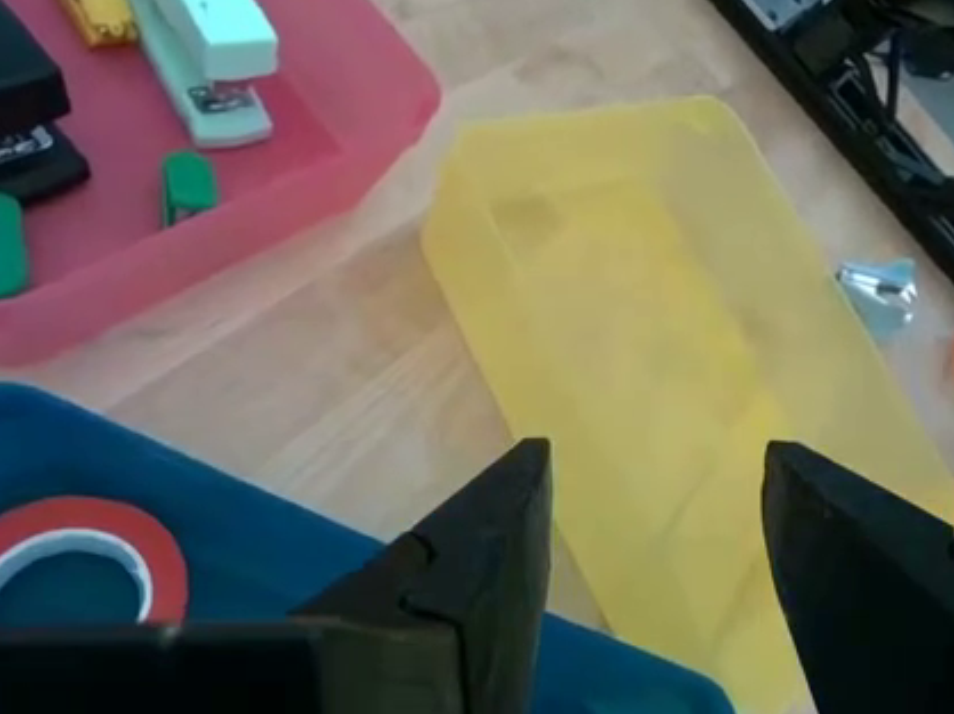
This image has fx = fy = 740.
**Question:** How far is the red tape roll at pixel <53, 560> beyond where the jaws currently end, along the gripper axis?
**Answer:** 9.3 cm

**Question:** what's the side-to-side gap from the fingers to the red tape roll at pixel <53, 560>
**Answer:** 17.6 cm left

